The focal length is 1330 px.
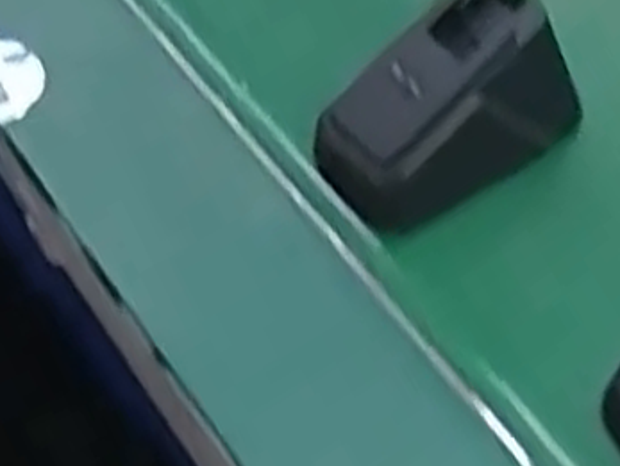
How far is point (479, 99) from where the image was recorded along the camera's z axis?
0.335 m

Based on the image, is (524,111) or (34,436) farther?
(34,436)

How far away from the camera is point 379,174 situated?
1.111 ft

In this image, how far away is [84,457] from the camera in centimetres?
68.6

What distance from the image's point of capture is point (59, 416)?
704mm

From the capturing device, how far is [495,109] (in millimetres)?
337

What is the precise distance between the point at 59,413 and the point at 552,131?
0.423 meters

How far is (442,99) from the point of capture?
339 millimetres

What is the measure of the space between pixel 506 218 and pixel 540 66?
0.859 meters

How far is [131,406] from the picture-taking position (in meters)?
0.671

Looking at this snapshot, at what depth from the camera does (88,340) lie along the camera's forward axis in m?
0.705

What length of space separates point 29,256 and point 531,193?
575mm

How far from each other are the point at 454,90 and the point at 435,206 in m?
0.031

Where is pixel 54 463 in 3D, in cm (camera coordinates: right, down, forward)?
(-13.0, 11.8, 69.4)

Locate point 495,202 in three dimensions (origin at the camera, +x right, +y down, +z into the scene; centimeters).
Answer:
(16.6, -2.8, 118.2)

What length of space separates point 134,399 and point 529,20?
1.262ft

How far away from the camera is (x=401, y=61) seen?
1.123 ft

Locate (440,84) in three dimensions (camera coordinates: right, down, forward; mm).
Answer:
(33, -38, 339)

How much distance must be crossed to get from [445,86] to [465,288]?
2.894 feet

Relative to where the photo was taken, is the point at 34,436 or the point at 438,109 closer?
the point at 438,109
